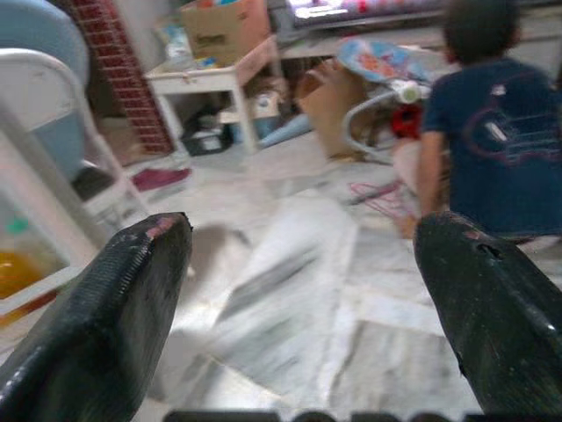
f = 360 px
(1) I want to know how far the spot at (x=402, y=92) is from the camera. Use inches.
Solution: Close to 46.1 inches.
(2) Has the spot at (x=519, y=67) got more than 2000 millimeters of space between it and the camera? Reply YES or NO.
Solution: NO
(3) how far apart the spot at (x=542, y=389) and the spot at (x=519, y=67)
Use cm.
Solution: Just about 104.2 centimeters.
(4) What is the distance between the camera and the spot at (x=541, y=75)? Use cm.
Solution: It's 86.8 centimeters away.
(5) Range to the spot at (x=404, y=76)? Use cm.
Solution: 139.9 centimeters, roughly.
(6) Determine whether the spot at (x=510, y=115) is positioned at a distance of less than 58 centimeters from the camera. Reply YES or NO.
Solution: NO
